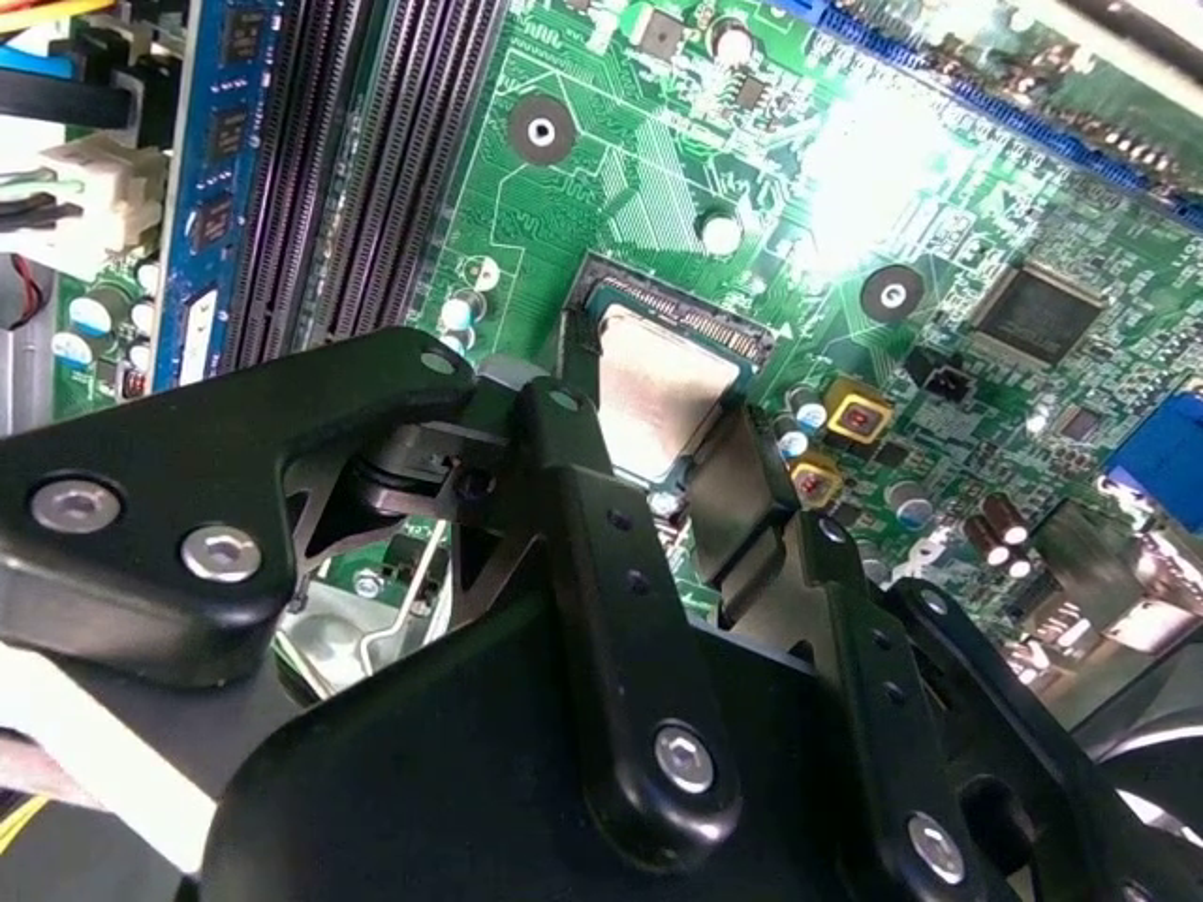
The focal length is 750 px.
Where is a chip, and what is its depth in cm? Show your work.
Pixel: (1034, 318)
Edges: (1017, 354), (1057, 280)
Span in the image = √((1057 - 1017)² + (354 - 280)²) = 84 px
True span ≈ 1.6 cm
Distance from the camera = focal length × true span / span in the image = 750 × 1.6 / 84 = 14.3 cm
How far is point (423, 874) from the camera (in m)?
0.05
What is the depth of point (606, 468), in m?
0.10
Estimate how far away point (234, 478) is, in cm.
7.3
